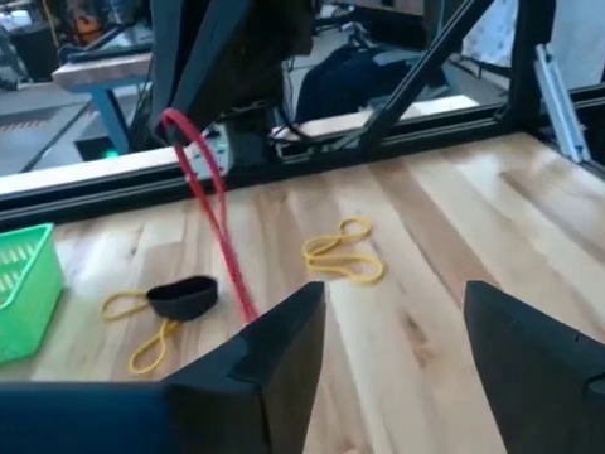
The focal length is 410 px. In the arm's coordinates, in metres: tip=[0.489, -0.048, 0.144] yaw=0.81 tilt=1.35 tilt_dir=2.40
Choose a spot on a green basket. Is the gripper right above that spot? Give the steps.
Green basket: at (9, 265)
Where the gripper would land: below the picture
Gap right in the picture ~ -0.337 m
Gap up in the picture ~ 0.201 m
Picture right, in the arm's axes = (cos(yaw), sin(yaw)) = (cos(0.81), sin(0.81)) = (0.689, 0.724)
Picture up, in the arm's axes = (-sin(yaw), cos(yaw)) = (-0.724, 0.689)
Move = gap right * picture right + gap up * picture up = -0.337 * (0.689, 0.724) + 0.201 * (-0.724, 0.689) = (-0.378, -0.105) m
Target = tip + move = (0.489, -0.048) + (-0.378, -0.105) = (0.111, -0.153) m
Distance to move = sqrt((-0.378)**2 + (-0.105)**2) = 0.392 m
Lined up (within 0.02 m)? 0.392 >= 0.02, so no
